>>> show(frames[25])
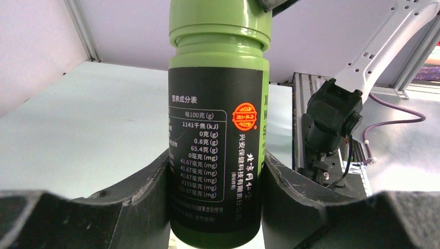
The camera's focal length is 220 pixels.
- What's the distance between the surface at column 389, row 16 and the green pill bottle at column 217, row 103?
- Roughly 42.2 cm in a straight line.
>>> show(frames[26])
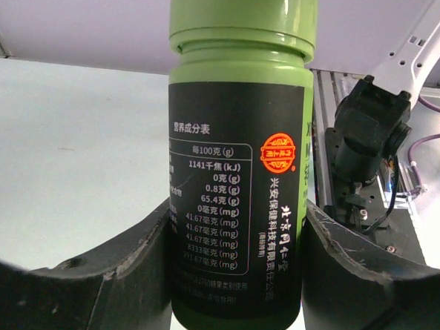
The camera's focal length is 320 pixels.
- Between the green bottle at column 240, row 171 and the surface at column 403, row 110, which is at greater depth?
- The surface at column 403, row 110 is more distant.
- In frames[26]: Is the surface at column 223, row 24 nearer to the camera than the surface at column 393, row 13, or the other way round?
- The surface at column 223, row 24 sits closer.
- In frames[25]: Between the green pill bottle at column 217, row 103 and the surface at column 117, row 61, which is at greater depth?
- It's the surface at column 117, row 61.
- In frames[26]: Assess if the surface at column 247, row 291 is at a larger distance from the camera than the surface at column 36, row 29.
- Nope
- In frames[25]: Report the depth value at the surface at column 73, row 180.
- I'd say 41.9 cm.
